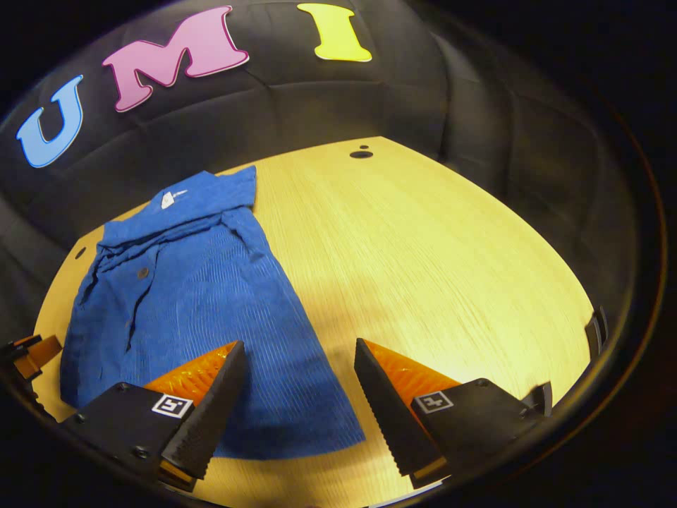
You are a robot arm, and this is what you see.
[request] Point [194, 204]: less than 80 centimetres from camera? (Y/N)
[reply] Y
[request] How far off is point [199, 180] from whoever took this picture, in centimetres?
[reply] Depth: 44.3 centimetres.
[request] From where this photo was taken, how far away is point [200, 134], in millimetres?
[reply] 401 millimetres, roughly.
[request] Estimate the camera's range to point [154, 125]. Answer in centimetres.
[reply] 31.7 centimetres, roughly.
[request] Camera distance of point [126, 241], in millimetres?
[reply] The depth is 246 millimetres.
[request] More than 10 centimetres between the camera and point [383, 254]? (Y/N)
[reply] Y
